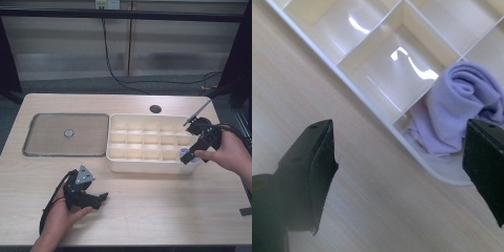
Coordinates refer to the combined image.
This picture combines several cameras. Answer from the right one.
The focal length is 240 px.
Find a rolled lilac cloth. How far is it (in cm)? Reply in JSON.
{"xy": [467, 108], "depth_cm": 14.8}
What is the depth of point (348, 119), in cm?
21.9
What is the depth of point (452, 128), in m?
0.161
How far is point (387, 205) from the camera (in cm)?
21.9
